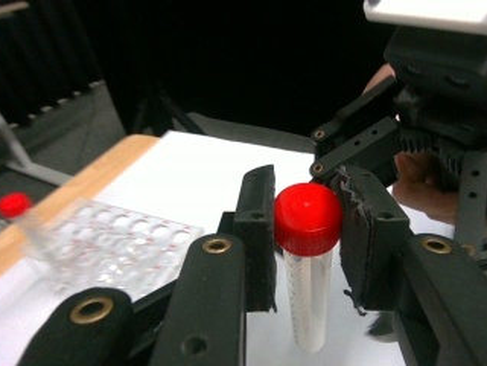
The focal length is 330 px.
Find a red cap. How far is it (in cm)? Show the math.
Location: (308, 205)
Opposite edges: (308, 183), (308, 255)
Size in the image = 255 - 183 = 72 px
Actual size ≈ 2.2 cm
Depth = focal length · actual size / size in the image = 330 · 2.2 / 72 = 10.1 cm
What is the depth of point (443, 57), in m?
0.135
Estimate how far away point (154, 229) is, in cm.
31.9
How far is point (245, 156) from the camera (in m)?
0.520
